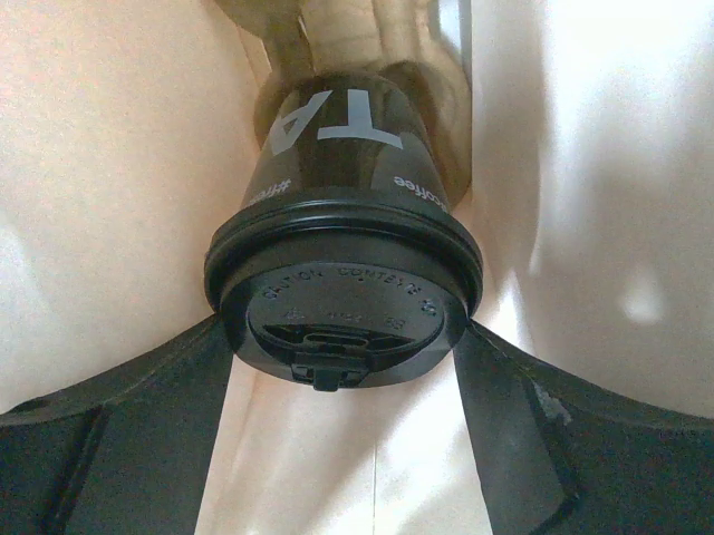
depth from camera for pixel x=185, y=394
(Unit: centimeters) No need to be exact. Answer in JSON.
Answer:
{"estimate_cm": 10}
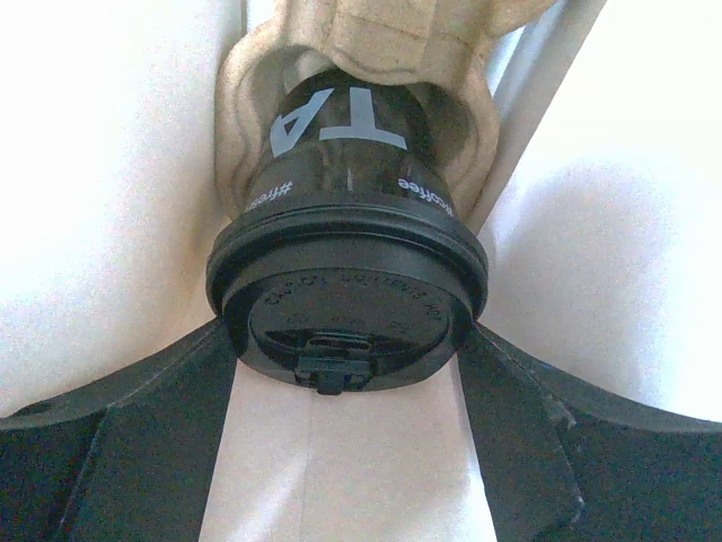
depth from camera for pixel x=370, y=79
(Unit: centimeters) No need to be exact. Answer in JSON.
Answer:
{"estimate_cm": 16}
